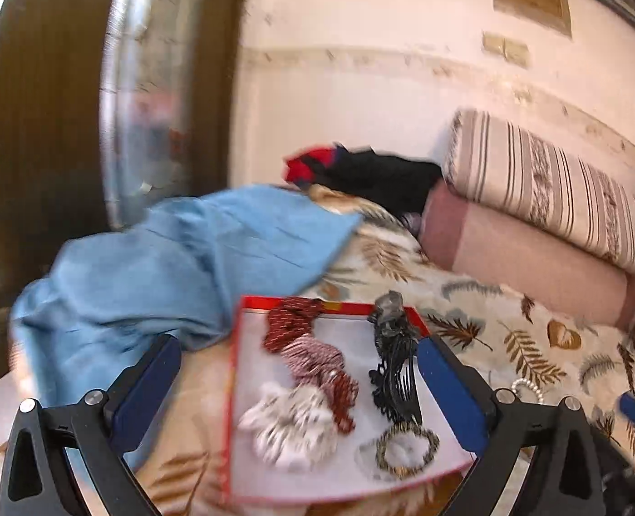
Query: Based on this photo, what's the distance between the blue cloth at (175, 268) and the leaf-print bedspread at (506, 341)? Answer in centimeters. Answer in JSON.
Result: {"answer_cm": 56.3}
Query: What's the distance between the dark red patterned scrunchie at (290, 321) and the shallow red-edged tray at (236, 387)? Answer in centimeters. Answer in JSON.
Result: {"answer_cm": 10.4}
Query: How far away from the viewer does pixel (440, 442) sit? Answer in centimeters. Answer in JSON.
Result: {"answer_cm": 23.8}
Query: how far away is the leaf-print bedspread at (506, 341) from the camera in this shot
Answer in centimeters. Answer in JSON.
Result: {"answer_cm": 40.8}
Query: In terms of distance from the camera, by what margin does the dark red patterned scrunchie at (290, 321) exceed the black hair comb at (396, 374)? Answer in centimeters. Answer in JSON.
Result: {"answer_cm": 4.8}
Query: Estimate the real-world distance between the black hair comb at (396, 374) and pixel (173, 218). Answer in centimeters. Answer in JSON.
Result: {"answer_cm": 52.3}
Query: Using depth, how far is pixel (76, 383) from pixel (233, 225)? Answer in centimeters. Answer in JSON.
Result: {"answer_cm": 42.3}
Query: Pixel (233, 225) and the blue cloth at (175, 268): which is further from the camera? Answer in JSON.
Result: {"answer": "pixel (233, 225)"}
